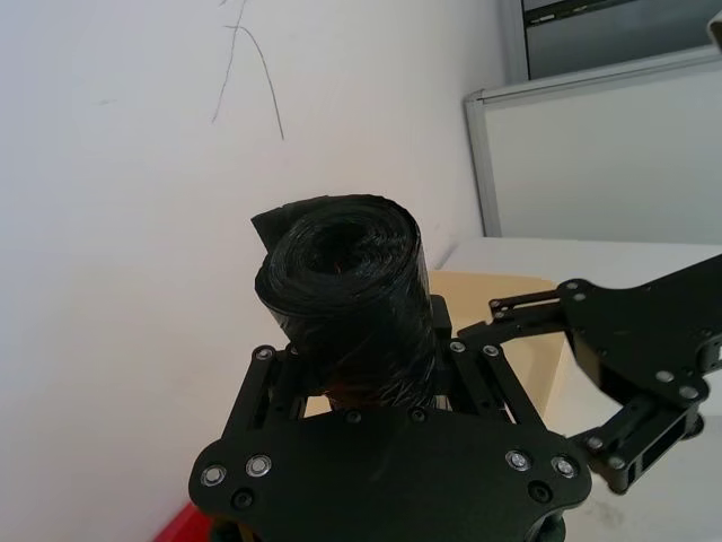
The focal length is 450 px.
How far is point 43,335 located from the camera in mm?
296

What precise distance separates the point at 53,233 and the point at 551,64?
0.906m

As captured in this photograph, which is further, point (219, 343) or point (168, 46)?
point (219, 343)

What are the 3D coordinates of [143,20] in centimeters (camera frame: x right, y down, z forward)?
(-16.0, -18.6, 32.5)

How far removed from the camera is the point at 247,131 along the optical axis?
418mm

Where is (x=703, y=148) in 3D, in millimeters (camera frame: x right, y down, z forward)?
(501, -180, 640)

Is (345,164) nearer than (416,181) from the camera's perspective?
Yes

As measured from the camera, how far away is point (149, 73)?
13.26 inches

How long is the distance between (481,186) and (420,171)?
0.637 ft

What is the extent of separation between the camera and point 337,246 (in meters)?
0.139

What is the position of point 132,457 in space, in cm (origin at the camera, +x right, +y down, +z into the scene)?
(-18.2, 14.8, 35.2)

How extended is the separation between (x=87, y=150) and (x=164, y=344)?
6.35 inches

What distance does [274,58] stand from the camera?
432 mm

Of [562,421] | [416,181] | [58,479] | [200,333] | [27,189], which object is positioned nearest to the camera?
[27,189]

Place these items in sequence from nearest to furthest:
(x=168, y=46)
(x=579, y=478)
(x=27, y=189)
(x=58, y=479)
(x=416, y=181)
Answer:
(x=579, y=478), (x=27, y=189), (x=58, y=479), (x=168, y=46), (x=416, y=181)

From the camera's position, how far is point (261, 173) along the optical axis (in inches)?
17.24

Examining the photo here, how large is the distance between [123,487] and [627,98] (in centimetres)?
78.4

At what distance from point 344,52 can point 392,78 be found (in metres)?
0.104

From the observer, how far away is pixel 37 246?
0.952 feet

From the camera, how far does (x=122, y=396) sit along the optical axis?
34.3cm

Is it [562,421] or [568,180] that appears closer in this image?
[562,421]

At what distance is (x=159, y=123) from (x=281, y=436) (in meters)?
0.311

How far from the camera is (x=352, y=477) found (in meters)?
0.104
